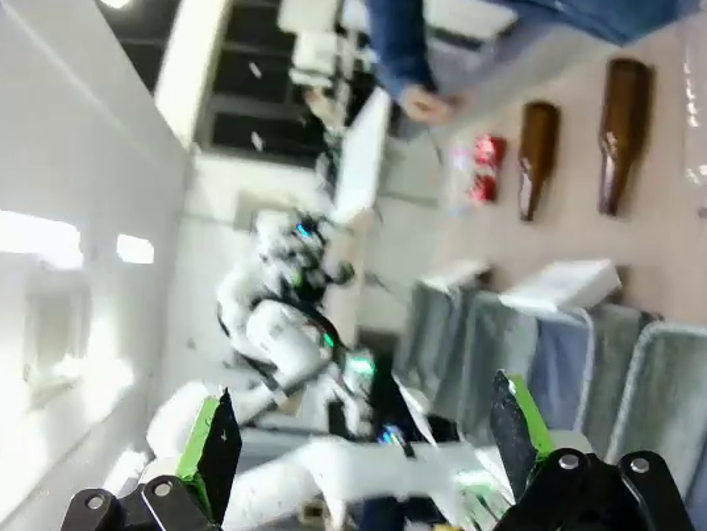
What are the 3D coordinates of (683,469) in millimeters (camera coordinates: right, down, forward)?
(306, 183, 336)

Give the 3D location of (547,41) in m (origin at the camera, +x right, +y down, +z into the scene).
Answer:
(1.029, -1.195, 2.210)

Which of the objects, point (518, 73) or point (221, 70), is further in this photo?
point (221, 70)

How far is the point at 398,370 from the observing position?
1.01 m

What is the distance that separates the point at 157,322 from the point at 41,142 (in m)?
2.94

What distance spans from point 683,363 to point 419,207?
2884 mm

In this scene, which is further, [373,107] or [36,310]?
[36,310]

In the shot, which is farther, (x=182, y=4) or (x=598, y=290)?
(x=182, y=4)

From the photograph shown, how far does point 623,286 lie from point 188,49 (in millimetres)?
5604

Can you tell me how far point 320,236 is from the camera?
3.316ft

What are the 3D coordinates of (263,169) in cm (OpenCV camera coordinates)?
(-111.7, -121.0, 584.5)

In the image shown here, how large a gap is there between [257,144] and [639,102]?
5.51 metres

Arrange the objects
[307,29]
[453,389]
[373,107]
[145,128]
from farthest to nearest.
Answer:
[307,29], [145,128], [373,107], [453,389]

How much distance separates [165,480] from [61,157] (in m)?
3.61

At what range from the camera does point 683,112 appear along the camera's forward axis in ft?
1.38

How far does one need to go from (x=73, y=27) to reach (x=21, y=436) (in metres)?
2.92

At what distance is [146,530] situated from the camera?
0.09m

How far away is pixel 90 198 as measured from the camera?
3459mm

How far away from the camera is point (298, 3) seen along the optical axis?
523.0 centimetres

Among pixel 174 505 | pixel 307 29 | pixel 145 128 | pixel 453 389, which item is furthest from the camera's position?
pixel 307 29

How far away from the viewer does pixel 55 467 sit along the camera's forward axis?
2861 mm

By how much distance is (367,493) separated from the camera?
896mm

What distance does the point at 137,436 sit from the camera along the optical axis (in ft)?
15.09
